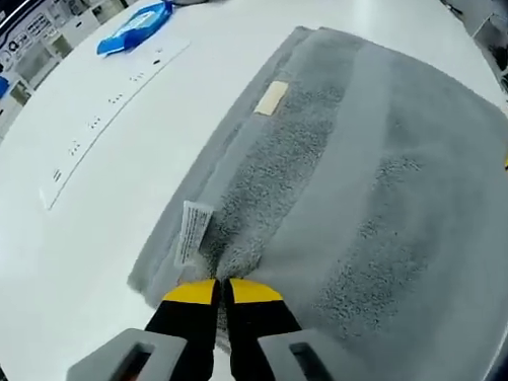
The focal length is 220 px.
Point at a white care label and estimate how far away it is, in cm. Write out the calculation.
Position in the image: (194, 232)
Edge pixels: (186, 266), (199, 203)
Apparent size = sqrt((199 - 186)^2 + (266 - 203)^2) = 64 px
True size ≈ 4.0 cm
Depth = focal length * true size / apparent size = 220 * 4.0 / 64 = 13.8 cm
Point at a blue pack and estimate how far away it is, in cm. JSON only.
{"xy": [133, 28], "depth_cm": 28.1}
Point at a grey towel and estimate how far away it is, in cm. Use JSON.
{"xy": [359, 178], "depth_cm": 12.2}
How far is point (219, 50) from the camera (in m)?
0.229
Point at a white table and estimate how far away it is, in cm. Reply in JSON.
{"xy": [86, 178], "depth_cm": 18.9}
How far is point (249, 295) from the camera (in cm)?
8.5
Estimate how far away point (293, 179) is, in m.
0.133
